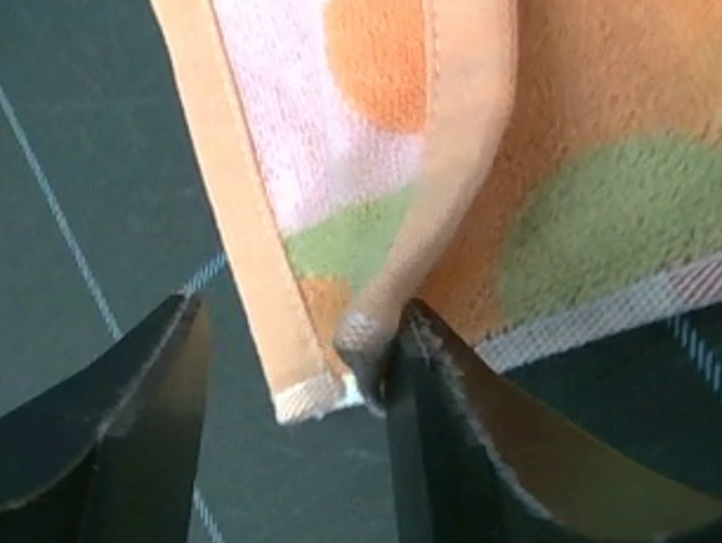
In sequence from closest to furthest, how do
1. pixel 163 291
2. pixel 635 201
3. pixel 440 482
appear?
1. pixel 440 482
2. pixel 635 201
3. pixel 163 291

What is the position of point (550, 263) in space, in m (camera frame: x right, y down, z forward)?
(0.032, -0.002, 0.158)

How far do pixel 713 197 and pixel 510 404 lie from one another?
6.2 cm

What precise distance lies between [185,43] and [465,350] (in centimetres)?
11.4

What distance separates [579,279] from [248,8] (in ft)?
0.297

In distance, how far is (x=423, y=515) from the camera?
11.1cm

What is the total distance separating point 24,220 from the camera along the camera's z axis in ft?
0.773

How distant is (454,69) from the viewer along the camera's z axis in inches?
6.05

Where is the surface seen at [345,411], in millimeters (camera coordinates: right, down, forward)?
(-3, 28, 186)

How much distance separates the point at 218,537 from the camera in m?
0.204

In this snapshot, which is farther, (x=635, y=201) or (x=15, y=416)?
(x=635, y=201)

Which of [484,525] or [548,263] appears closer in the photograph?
[484,525]

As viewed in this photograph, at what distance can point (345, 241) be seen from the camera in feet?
0.595

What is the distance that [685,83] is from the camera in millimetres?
143

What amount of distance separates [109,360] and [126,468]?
0.026 metres

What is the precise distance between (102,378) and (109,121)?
12.9 centimetres

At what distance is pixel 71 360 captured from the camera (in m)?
0.227

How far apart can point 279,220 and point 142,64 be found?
56 mm

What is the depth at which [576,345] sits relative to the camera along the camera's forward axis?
0.161m

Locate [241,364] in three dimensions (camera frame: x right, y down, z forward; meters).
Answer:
(-0.026, 0.020, 0.199)

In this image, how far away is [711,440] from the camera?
0.151 metres

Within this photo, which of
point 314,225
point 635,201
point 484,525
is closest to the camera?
point 484,525

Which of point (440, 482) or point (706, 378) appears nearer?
point (440, 482)
